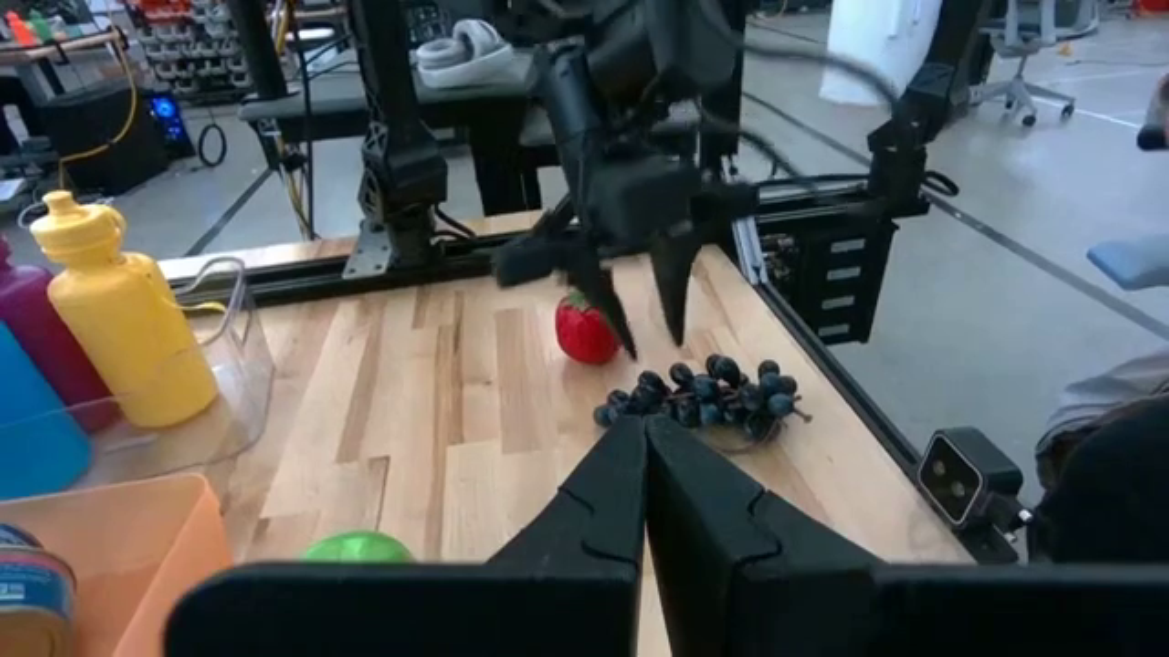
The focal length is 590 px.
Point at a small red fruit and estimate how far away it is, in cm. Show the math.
Location: (585, 329)
Endpoints: (556, 306), (610, 361)
Size in the image = √((610 − 556)² + (361 − 306)²) = 77 px
Actual size ≈ 6.8 cm
Depth = focal length × actual size ÷ size in the image = 590 × 6.8 ÷ 77 = 52.1 cm
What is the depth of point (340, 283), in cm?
67.7
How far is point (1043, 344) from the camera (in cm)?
195.5
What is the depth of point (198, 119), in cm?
470.7
